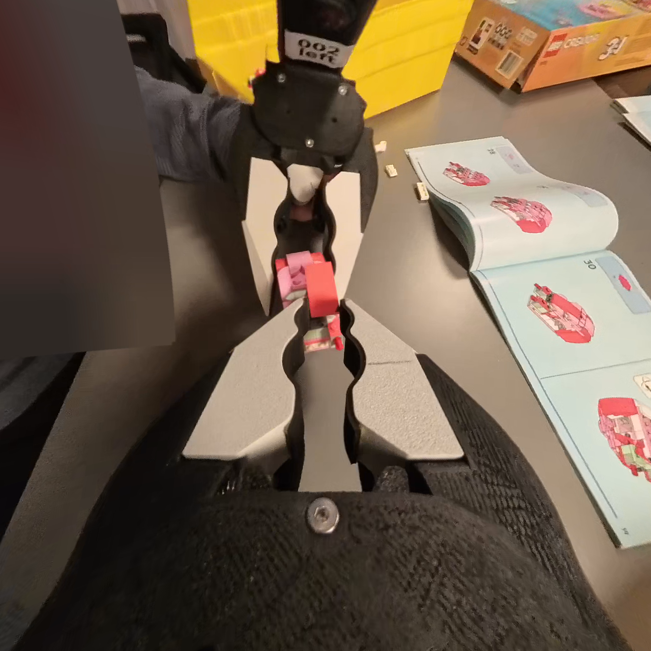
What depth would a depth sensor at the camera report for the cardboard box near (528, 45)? 0.348 meters.
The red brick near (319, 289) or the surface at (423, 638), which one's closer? The surface at (423, 638).
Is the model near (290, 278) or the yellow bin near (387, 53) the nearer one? The model.
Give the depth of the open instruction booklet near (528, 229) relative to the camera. 0.230 meters.
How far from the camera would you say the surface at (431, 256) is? 0.254 meters.
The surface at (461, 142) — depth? 0.336 meters.
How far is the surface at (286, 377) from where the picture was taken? 0.086 meters.
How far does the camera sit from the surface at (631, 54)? 0.382 meters.
